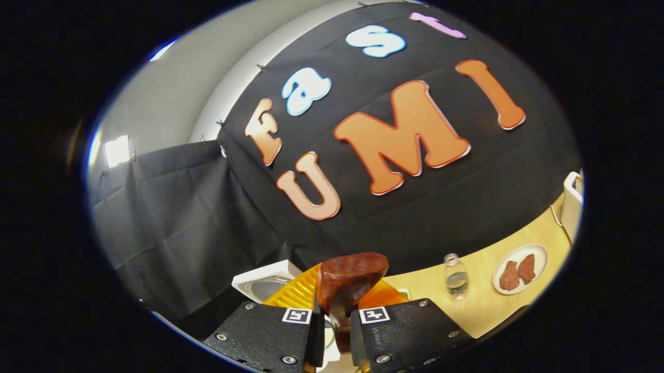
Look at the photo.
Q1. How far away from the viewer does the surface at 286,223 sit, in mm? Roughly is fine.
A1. 961 millimetres

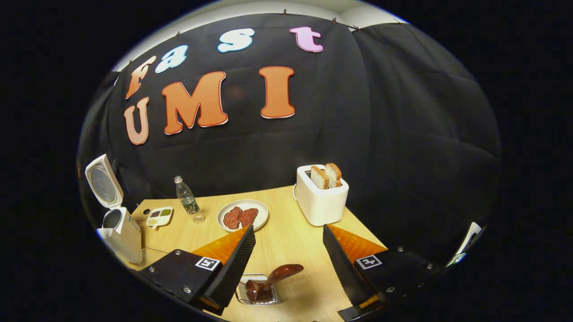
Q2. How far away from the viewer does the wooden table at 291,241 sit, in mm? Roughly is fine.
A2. 381 millimetres

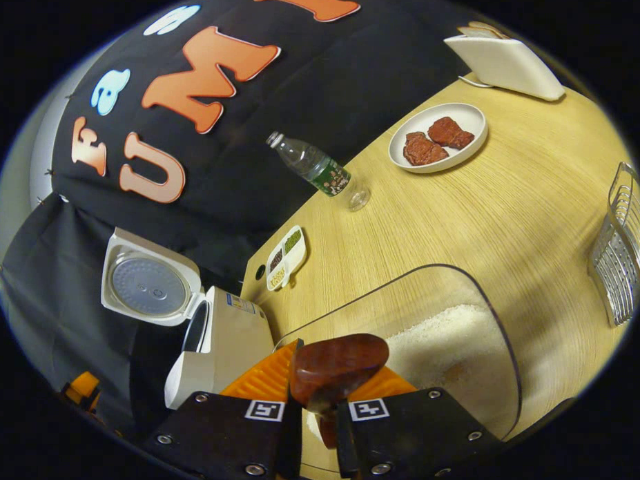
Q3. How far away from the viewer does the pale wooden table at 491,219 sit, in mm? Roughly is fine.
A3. 193 millimetres

